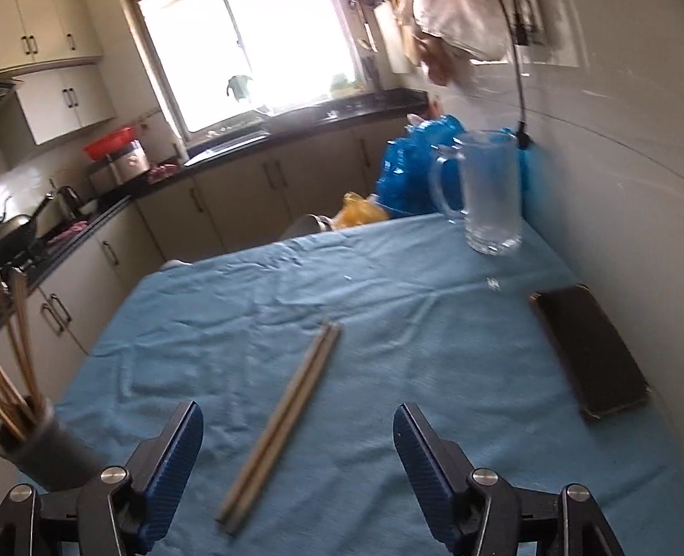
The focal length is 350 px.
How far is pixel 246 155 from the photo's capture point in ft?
4.55

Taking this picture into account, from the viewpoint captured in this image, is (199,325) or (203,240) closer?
(199,325)

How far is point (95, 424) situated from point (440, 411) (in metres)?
0.39

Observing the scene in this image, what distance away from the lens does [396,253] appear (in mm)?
483

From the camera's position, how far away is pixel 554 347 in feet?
0.92

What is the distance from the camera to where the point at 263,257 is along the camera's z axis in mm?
555

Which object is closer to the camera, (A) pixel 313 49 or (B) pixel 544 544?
(B) pixel 544 544

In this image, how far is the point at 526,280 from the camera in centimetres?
37.1

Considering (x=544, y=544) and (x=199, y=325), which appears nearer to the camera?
(x=544, y=544)

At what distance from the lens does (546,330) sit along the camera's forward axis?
30.0 cm

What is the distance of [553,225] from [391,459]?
556mm

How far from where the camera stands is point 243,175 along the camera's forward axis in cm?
143.6

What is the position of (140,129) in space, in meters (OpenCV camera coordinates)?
(-1.211, -0.979, 1.746)

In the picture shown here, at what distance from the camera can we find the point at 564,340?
27.8cm

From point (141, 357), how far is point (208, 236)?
50.95 inches

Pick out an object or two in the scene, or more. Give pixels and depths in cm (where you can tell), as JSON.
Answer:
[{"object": "glass mug", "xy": [491, 193]}, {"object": "dark round holder", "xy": [40, 454], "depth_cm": 18.0}, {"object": "dark phone", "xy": [590, 350], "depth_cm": 25.7}]

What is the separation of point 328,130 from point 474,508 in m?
1.44

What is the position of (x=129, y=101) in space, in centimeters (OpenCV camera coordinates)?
(-125.5, -115.7, 164.0)
